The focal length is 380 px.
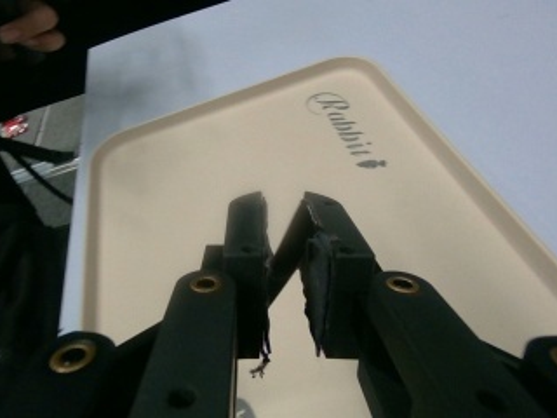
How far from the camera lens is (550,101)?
292mm

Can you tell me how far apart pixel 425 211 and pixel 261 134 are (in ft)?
0.471

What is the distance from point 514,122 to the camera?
0.286m

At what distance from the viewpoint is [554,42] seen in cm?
33.2

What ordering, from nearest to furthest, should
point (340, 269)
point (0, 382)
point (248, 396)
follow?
1. point (340, 269)
2. point (248, 396)
3. point (0, 382)

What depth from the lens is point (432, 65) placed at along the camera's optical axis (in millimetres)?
341

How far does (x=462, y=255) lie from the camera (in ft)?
0.745

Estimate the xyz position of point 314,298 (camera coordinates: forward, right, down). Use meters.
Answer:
(0.090, 0.008, 0.021)

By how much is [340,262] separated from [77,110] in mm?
1766

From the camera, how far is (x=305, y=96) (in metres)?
0.341

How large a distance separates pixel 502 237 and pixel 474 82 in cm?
15.1

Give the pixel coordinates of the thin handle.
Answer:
[281,265]

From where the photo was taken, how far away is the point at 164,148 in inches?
12.99

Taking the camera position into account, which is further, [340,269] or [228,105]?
[228,105]

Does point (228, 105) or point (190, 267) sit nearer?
point (190, 267)

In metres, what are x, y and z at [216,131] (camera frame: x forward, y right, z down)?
(0.334, -0.055, -0.069)

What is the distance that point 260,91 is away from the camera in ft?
1.144

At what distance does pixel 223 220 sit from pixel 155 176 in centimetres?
8.2
